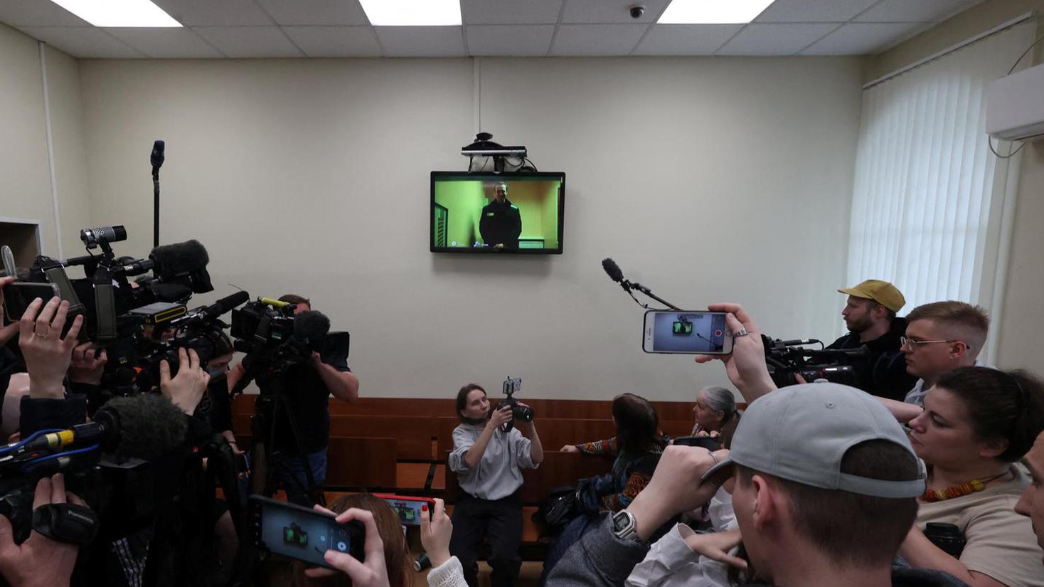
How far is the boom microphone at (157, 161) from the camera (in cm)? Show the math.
Opposite edges: (158, 139), (156, 178)
Real size across the line of sight ≈ 14.8 cm
Size in the image = √((158 - 156)² + (178 - 139)²) = 39 px
Focal length ≈ 510 px
Depth = focal length × real size / size in the image = 510 × 14.8 / 39 = 193.5 cm
